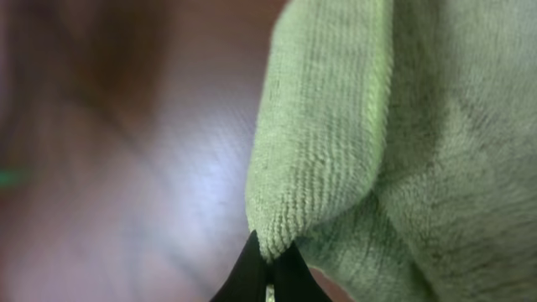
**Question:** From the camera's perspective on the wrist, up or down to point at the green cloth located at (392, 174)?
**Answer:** up

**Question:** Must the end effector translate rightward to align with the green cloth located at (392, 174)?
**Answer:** yes

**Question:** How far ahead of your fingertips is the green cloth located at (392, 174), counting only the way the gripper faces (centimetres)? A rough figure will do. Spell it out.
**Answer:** three centimetres

